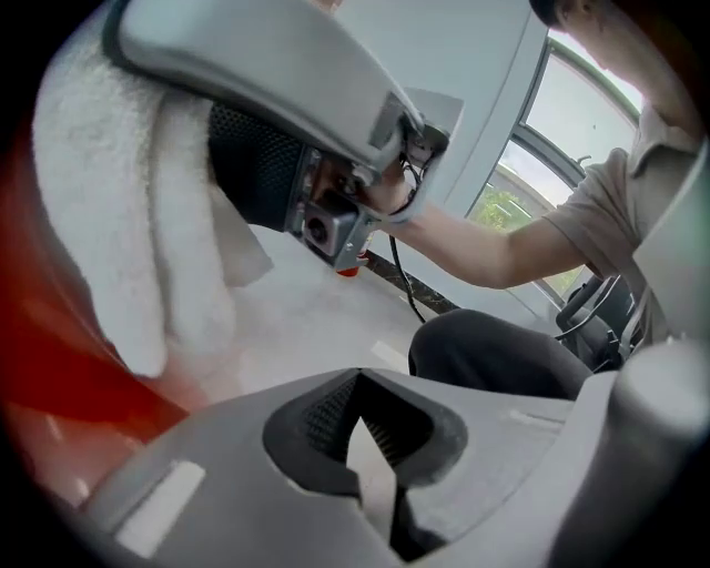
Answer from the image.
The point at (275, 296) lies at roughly 0.516 m from the camera.
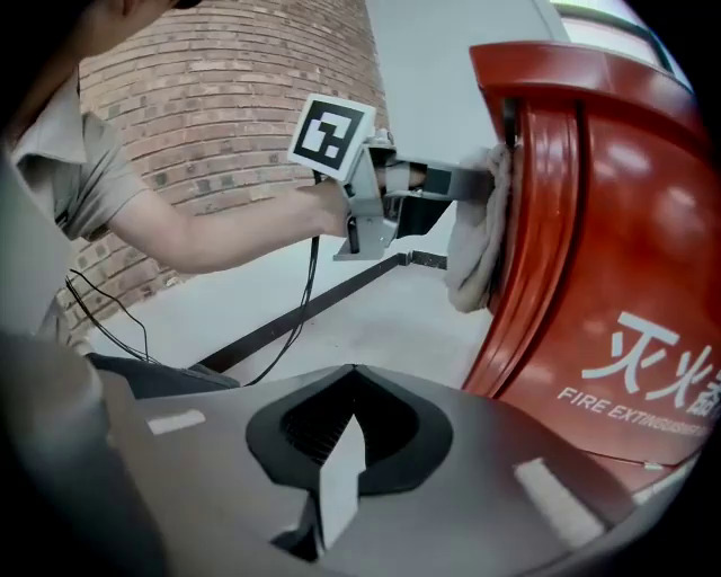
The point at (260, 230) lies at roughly 0.171 m from the camera.
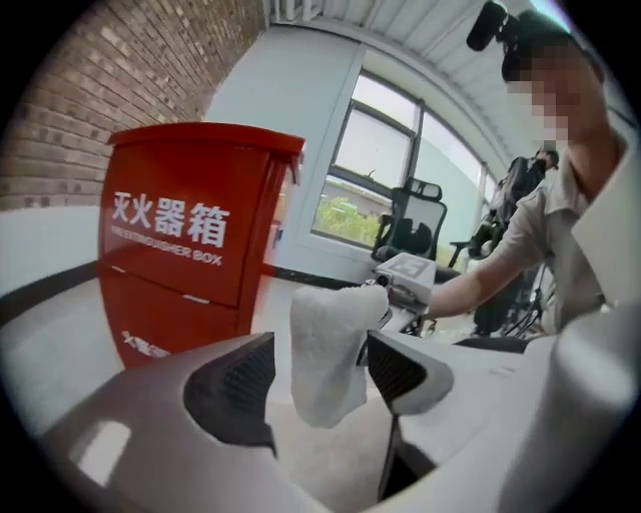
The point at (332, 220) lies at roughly 1.499 m from the camera.
